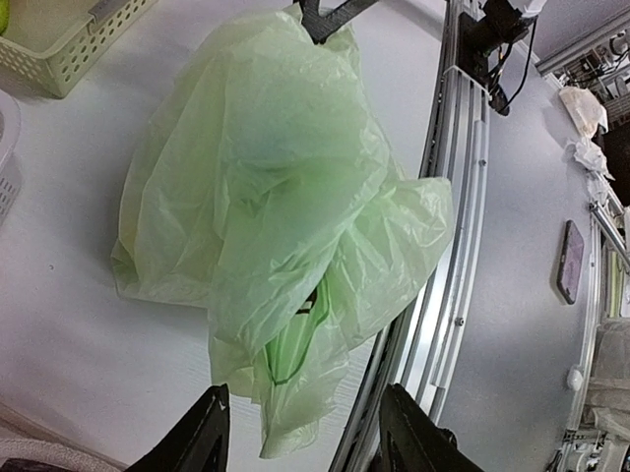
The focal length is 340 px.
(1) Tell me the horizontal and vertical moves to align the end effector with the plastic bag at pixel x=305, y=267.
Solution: right 0.000 m and up 0.033 m
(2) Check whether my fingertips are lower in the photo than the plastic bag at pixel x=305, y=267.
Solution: yes
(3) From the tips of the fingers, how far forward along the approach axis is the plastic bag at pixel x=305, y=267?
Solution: 0.026 m
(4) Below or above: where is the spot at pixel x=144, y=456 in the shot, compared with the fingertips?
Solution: below
